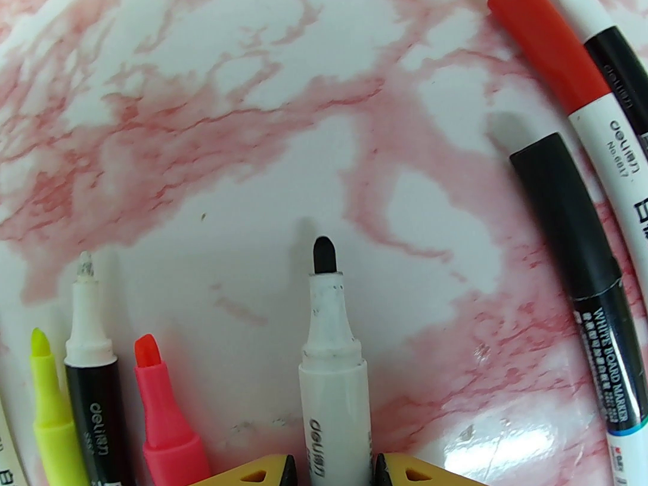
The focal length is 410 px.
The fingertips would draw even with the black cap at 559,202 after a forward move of 14 millimeters.
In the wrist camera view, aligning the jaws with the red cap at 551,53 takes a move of 62 millimeters to the right and 96 millimeters up.
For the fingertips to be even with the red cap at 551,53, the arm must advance 32 millimeters.
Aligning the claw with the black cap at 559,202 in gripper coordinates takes 57 millimeters to the right and 60 millimeters up.
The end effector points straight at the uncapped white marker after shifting 5 millimeters to the right and 28 millimeters up.
